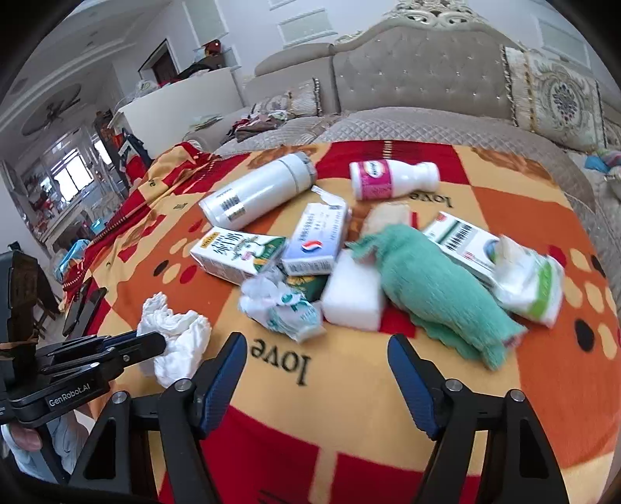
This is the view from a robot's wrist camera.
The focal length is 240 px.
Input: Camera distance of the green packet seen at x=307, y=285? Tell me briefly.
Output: Roughly 0.203 m.
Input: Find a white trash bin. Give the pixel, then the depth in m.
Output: The camera can't see the white trash bin from here.
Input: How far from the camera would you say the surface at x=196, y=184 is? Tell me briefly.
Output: Roughly 0.559 m.
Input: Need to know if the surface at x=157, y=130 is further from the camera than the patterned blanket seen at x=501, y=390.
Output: yes
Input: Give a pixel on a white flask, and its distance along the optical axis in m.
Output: x=258, y=195, 0.294 m
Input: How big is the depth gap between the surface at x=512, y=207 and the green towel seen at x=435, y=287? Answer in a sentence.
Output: My estimate is 0.087 m.
